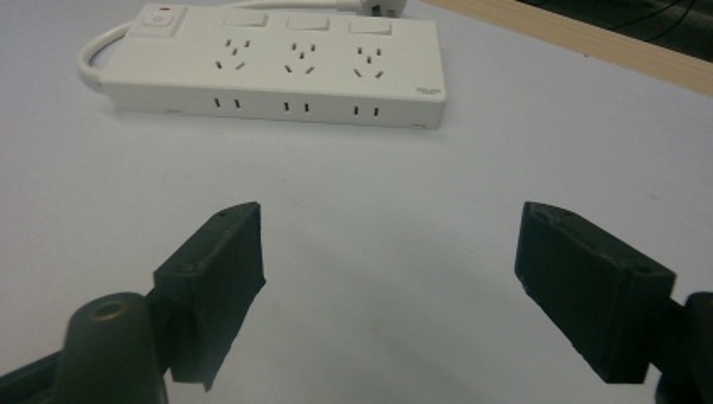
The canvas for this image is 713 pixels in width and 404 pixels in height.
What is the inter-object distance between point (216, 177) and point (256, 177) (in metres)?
0.023

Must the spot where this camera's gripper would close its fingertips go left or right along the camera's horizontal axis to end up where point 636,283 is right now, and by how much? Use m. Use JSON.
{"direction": "right", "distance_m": 0.042}

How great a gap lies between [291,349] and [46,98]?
23.2 centimetres

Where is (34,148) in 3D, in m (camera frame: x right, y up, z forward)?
(-0.190, 0.032, 0.215)

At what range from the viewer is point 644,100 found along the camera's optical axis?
266 mm

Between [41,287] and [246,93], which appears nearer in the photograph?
[41,287]

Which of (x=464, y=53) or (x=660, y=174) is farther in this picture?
(x=464, y=53)

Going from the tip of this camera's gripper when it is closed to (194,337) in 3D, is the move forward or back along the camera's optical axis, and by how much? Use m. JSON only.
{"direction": "back", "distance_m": 0.045}

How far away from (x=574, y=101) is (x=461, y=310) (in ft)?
0.608

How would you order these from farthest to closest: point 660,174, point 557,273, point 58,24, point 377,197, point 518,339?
1. point 58,24
2. point 660,174
3. point 377,197
4. point 518,339
5. point 557,273

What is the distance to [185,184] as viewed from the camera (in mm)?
207

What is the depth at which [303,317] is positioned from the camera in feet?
0.560

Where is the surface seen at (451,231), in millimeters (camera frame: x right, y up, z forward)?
(53, -16, 200)

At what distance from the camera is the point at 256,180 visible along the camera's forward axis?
211mm

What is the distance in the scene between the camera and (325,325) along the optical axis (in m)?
0.169

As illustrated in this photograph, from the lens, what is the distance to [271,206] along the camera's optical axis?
20.2cm

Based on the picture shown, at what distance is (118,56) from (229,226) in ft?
0.700

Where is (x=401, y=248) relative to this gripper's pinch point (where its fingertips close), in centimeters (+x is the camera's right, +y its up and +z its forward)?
(1.5, -1.6, 8.0)

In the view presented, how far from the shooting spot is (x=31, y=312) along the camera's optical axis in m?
0.165

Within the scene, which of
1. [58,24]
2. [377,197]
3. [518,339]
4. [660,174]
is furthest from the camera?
[58,24]

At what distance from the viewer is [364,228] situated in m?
0.198

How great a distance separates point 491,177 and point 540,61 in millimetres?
130

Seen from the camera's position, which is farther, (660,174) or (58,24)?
(58,24)

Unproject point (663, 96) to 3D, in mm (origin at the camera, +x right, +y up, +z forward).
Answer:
(230, 79, 270)

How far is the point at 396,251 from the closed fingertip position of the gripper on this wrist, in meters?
0.082

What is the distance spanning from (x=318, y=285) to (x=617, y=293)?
0.132 meters

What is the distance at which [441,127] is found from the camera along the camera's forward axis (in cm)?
24.1
